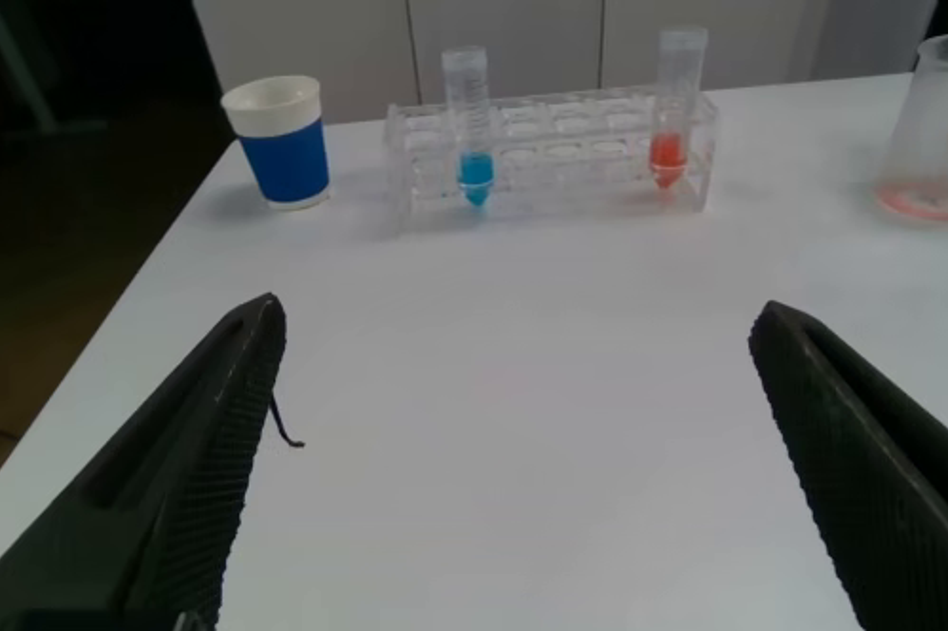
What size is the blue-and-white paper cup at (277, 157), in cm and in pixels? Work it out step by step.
Actual size ≈ 10.5 cm
Endpoints: (268, 79), (283, 207)
Size in the image = sqrt((283 - 268)^2 + (207 - 79)^2) = 129 px
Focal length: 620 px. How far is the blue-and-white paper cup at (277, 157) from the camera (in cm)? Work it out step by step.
Depth = focal length * actual size / size in the image = 620 * 10.5 / 129 = 50.5 cm
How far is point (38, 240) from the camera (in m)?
2.128
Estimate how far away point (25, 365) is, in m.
1.631
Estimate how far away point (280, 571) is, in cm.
27.0
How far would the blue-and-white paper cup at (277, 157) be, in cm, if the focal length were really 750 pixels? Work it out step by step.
Depth = focal length * actual size / size in the image = 750 * 10.5 / 129 = 61.0 cm
